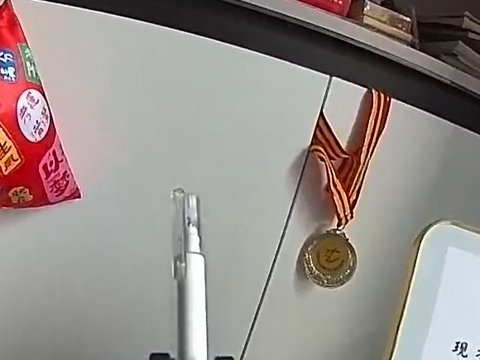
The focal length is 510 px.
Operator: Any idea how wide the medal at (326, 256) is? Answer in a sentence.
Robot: That'd be about 6.5 centimetres.
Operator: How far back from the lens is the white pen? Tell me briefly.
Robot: Close to 13.7 centimetres.
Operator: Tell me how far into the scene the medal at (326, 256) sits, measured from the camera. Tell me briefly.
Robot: Roughly 57.1 centimetres.
